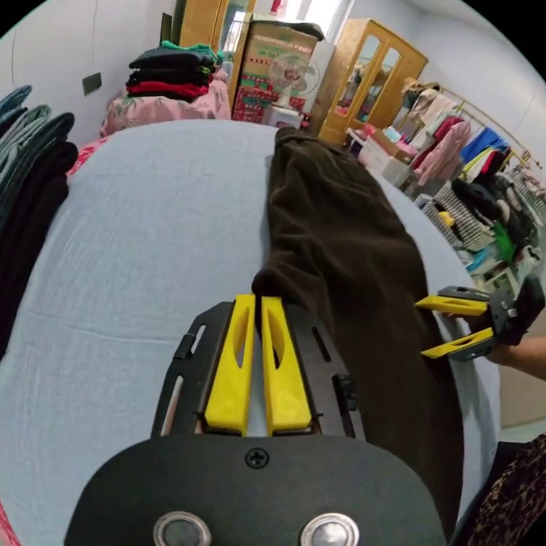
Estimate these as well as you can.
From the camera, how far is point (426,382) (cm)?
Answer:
20.7 cm
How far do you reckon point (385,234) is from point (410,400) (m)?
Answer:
0.246 m
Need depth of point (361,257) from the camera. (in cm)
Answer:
25.9 cm
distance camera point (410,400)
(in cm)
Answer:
19.1 cm
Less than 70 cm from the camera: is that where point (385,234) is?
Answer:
yes
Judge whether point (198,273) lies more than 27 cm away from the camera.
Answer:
no
